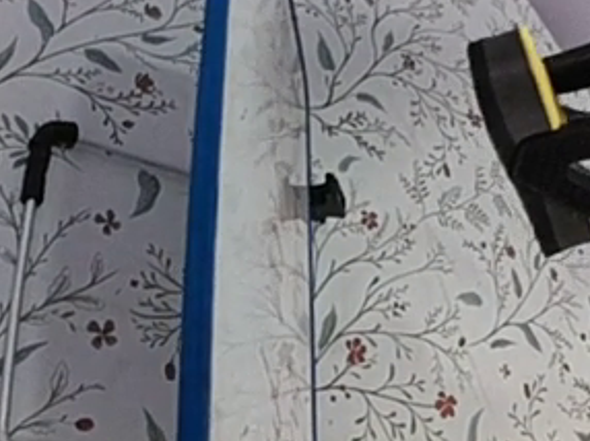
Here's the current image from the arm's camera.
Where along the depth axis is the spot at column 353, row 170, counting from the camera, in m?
0.442 m.

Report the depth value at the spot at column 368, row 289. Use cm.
Somewhere near 40.8 cm.

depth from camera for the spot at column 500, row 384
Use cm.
Approximately 44.5 cm.

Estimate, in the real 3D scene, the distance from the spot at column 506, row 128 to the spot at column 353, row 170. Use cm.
It comes to 26.1 cm.

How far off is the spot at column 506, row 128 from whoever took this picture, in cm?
It's about 18.1 cm away.

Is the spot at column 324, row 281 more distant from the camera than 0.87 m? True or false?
False

